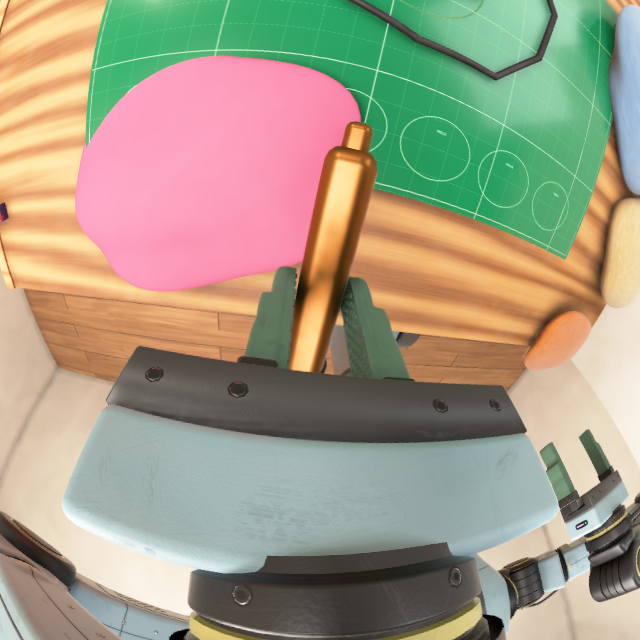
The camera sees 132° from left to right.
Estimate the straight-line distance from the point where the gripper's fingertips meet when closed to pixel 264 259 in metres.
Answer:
0.17

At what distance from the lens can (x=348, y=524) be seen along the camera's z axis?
1.49 inches

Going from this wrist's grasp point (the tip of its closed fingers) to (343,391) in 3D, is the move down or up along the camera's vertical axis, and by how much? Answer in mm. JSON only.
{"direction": "down", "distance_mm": 35}

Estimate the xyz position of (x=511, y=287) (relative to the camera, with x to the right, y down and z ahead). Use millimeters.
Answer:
(309, -52, 372)

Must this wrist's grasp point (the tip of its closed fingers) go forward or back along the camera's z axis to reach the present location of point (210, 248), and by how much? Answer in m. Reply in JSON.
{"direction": "forward", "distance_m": 0.135}

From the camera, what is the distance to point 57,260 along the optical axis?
287mm

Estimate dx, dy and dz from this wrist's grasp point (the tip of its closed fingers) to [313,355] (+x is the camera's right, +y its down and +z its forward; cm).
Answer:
(-0.3, 3.7, 0.0)

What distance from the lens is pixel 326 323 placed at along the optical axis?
141 millimetres

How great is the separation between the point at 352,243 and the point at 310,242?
0.062 feet

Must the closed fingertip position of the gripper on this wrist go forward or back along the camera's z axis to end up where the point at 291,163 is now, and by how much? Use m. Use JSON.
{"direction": "forward", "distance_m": 0.086}

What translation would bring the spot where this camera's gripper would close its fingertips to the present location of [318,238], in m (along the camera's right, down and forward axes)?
(0.000, -0.018, -0.032)

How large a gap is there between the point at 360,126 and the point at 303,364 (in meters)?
0.12

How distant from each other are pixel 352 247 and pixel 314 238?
1.7 centimetres

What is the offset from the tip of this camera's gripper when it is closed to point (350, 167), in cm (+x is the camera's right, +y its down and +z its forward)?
(1.3, -4.4, -5.1)

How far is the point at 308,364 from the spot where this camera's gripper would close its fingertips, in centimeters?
4.4

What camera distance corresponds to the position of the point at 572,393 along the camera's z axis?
1.25 metres

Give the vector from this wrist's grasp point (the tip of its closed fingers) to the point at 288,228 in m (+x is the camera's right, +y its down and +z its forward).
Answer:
(-0.033, -0.078, 0.128)

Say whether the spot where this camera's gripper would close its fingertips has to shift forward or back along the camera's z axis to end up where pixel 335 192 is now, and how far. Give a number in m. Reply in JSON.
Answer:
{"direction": "back", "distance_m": 0.044}

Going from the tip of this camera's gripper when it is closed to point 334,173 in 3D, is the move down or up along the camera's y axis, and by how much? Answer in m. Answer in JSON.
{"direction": "up", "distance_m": 0.042}

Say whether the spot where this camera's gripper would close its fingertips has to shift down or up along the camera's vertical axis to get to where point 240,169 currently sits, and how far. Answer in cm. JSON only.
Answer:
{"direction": "up", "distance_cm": 12.9}
